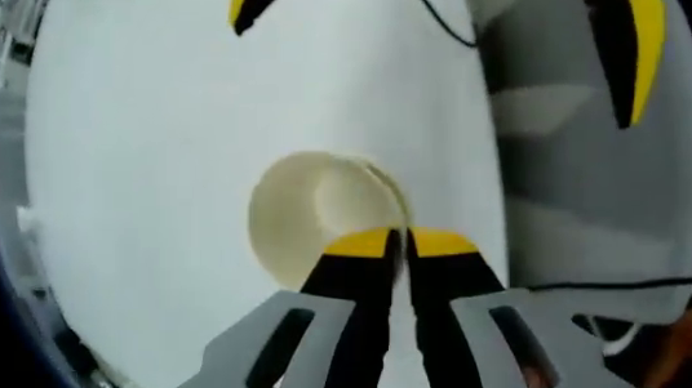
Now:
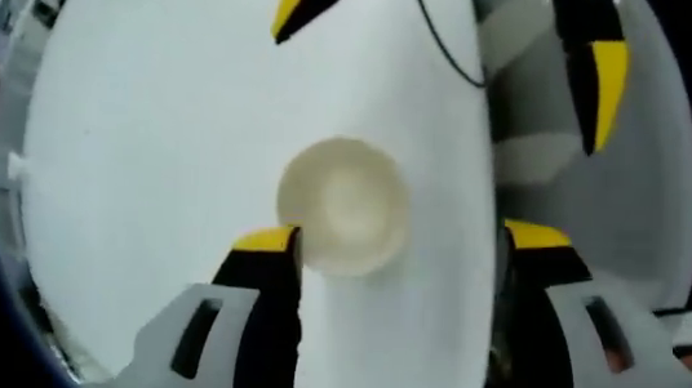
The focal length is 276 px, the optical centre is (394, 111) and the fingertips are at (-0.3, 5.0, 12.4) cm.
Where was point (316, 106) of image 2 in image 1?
[297, 94]
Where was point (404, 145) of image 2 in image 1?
[397, 121]
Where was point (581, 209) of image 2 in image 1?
[587, 162]
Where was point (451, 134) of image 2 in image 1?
[446, 103]
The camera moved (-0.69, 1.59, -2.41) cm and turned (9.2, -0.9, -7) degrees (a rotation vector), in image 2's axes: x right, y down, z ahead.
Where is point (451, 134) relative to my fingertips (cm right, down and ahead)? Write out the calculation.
In image 1: (446, 103)
Lens distortion: small
With the camera's turn undone = (446, 103) rotated by (-9.2, 0.9, 7) degrees = (449, 154)
Parallax in y = 154 - 134 = 20 px
Pixels from centre = 154 - 111 = 43 px
Depth = (focal length × move down - pixels from centre × move ahead) / parallax = (276 × 1.59 - 43 × (-2.41)) / 20 = (438.84 - (-103.63)) / 20 = 542.47 / 20 = 27.1 cm
Right of the camera = (x - centre x) × depth / focal length = (451 - 394) × 27.1 / 276 = 5.6 cm
Down from the camera = (y - centre y) × depth / focal length = (134 - 111) × 27.1 / 276 = 2.3 cm
From the fingertips = (right, down, depth) - fingertips = (5.6, 2.3, 27.1) - (-0.3, 5.0, 12.4) = (5.9, -2.7, 14.7) cm
Would closing now pinch that exact spot? no
